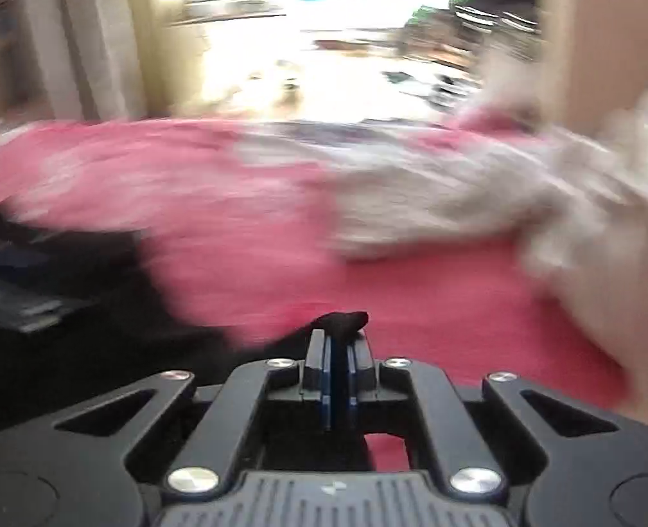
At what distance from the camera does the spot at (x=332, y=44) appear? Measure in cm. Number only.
284.4
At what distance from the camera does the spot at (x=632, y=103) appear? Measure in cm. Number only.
112.2
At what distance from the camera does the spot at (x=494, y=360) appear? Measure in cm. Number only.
25.7
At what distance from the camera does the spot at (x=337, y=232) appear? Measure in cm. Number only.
37.1
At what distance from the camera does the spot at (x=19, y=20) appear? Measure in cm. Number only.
134.4
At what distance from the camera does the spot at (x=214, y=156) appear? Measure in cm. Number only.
49.3
